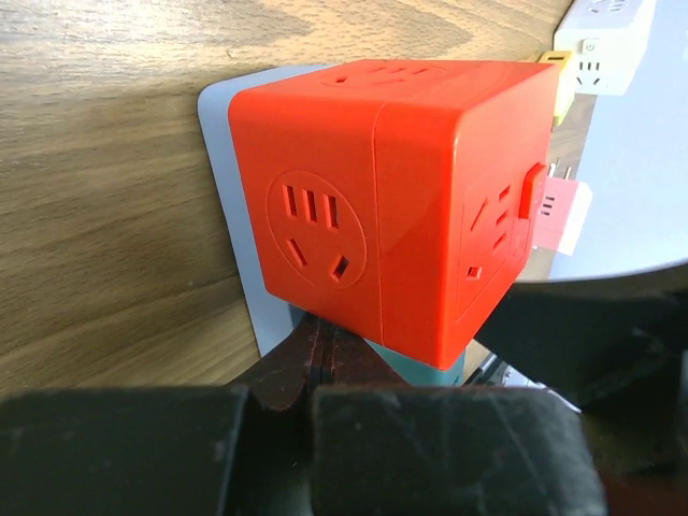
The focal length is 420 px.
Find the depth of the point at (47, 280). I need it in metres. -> 0.10
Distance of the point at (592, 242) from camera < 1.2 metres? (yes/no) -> yes
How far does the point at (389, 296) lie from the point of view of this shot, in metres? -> 0.09
